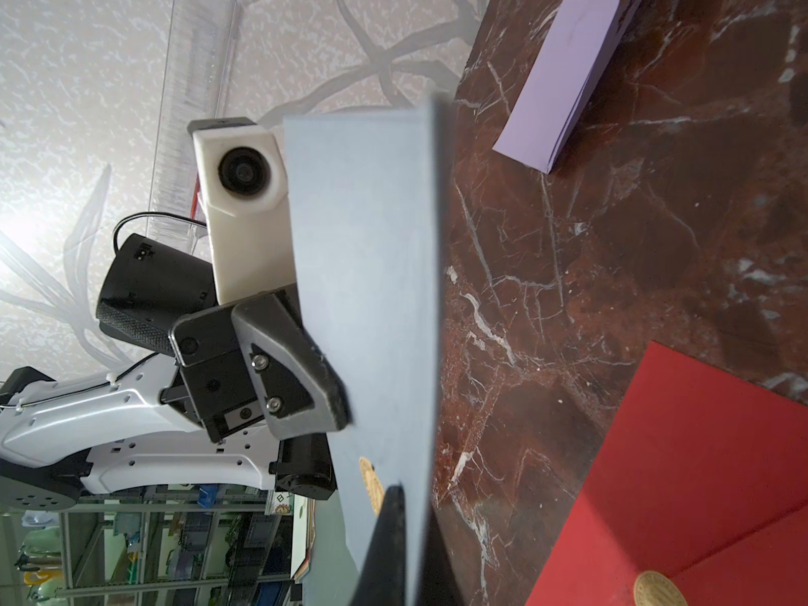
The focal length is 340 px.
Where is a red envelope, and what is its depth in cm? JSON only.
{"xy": [736, 493], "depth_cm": 15.3}
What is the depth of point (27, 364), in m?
0.640
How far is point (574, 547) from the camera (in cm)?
21.5
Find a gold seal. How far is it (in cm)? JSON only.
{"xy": [649, 582], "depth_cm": 17.5}
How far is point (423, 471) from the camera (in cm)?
7.3
